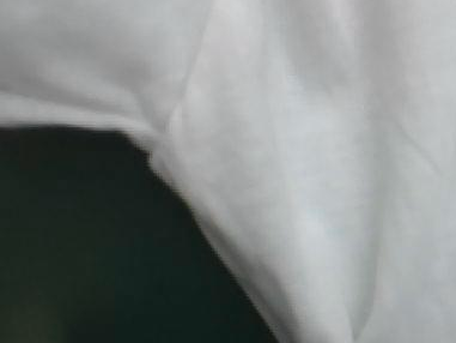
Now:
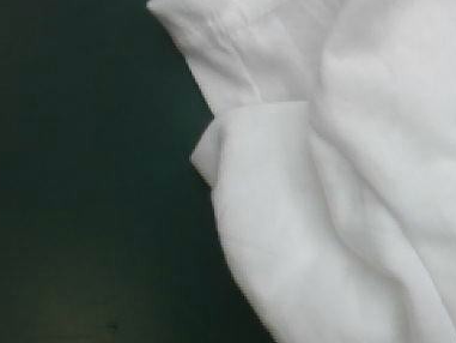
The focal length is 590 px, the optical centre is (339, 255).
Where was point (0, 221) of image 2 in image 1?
out of view
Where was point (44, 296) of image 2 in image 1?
out of view
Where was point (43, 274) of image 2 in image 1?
out of view
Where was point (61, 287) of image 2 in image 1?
out of view
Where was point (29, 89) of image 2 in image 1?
out of view
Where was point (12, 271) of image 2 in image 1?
out of view
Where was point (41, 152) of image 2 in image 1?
out of view
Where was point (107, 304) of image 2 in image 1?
out of view
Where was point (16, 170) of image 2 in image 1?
out of view
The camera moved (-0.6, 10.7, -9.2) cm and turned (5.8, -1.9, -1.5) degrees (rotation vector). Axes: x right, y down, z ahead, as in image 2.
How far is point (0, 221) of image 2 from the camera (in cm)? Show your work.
Same point in image 1: out of view, so can't triangulate
Depth: about 21.3 cm
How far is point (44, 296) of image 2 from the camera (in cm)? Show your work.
Same point in image 1: out of view, so can't triangulate
Depth: about 21.4 cm
